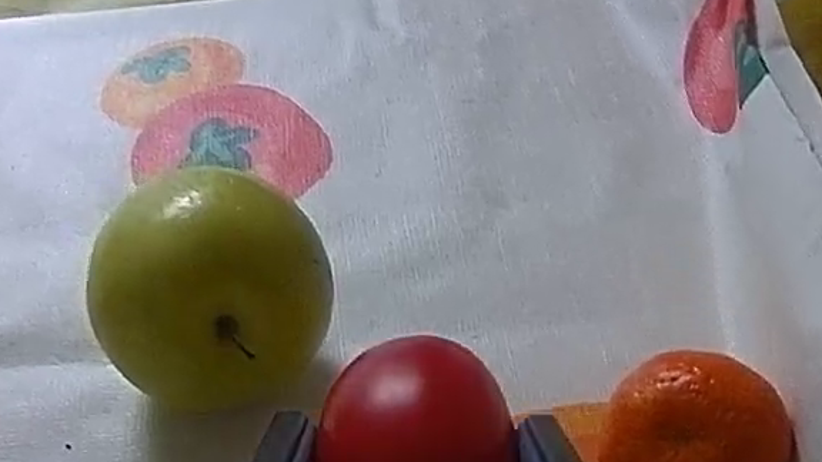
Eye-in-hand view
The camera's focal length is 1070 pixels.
1. Camera distance of the green apple at (206,285) (millimeters)? Reply in plain English.
Its depth is about 216 mm.
2. To pick up the green apple at (206,285), how wide is it across (millimeters)? Reply in plain English.
Best guess: 54 mm.
